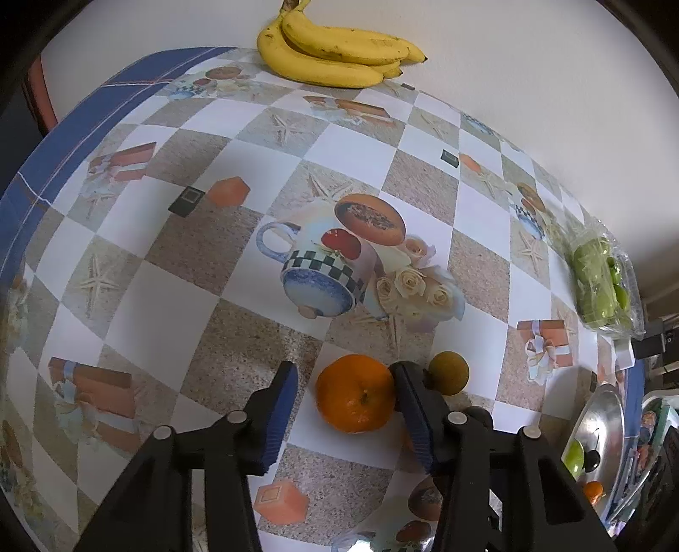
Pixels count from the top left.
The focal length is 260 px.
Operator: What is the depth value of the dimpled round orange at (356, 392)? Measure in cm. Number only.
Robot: 10.9
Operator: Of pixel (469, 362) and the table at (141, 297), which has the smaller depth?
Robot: table at (141, 297)
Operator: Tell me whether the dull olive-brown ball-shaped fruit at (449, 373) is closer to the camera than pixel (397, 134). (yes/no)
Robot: yes
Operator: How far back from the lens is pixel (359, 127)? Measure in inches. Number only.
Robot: 8.2
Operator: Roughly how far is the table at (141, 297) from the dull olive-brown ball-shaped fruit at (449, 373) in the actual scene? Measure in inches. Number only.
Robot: 7.5
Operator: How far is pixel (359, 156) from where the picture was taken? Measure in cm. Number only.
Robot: 19.5
